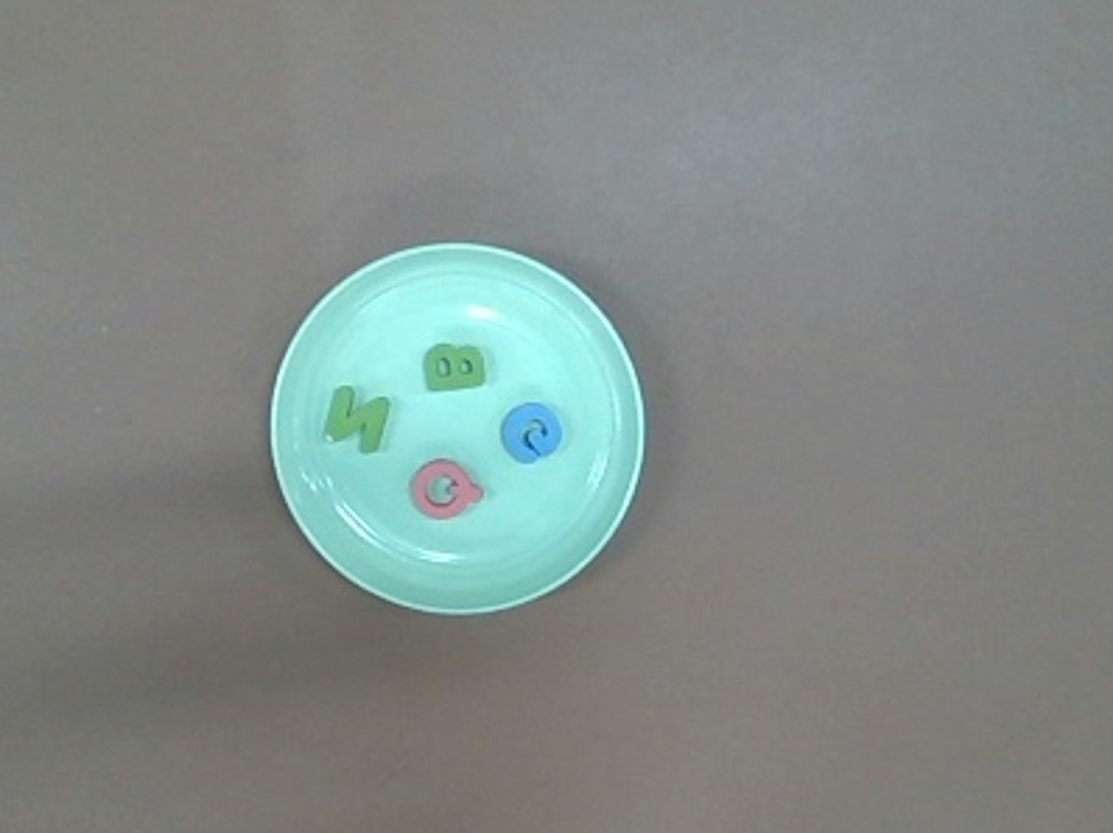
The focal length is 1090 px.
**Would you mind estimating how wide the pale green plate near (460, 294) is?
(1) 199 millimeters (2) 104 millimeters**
(1) 199 millimeters

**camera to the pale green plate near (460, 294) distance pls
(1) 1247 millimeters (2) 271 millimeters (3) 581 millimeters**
(3) 581 millimeters

